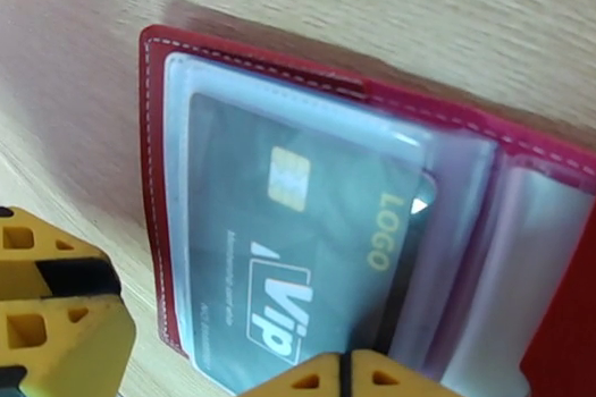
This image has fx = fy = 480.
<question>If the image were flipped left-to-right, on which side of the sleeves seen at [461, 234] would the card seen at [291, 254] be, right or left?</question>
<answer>right</answer>
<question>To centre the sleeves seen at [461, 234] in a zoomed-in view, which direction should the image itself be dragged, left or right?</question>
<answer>left</answer>
